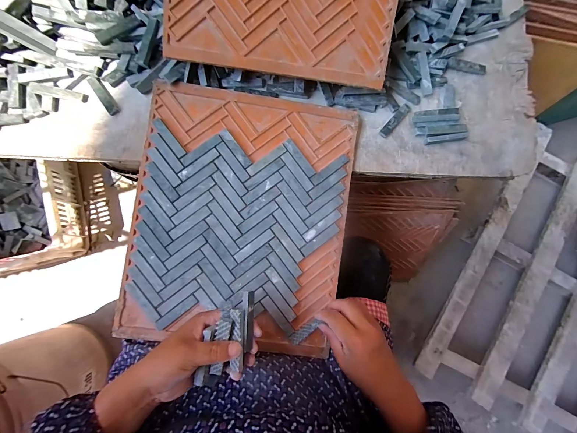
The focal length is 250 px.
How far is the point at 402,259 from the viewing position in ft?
2.407

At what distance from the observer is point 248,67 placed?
1.123 feet

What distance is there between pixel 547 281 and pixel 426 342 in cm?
43.6

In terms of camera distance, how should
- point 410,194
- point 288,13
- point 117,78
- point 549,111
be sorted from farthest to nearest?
point 549,111
point 410,194
point 117,78
point 288,13

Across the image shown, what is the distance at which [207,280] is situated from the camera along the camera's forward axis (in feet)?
1.194

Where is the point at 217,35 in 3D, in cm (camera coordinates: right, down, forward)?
(-9.3, -23.8, 33.1)

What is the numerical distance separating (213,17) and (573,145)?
123.9 cm

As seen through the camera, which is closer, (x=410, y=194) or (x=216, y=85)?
(x=216, y=85)

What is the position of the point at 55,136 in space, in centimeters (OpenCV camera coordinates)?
(-33.2, -11.5, 36.0)

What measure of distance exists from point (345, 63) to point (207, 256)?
332 mm

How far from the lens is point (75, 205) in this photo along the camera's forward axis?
2.545 feet

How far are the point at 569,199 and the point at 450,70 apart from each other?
0.797m

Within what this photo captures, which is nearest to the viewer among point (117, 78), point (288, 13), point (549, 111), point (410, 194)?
point (288, 13)

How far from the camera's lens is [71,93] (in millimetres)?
357

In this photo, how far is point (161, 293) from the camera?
359 mm

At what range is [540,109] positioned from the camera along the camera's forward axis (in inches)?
30.44

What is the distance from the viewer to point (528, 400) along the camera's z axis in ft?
2.514

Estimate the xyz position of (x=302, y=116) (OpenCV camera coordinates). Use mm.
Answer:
(21, -148, 377)

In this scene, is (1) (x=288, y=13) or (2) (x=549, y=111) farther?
(2) (x=549, y=111)

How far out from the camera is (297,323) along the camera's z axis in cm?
36.8

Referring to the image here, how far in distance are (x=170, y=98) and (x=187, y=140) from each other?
64 mm

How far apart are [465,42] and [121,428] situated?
671mm

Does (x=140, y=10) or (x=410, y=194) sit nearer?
(x=140, y=10)
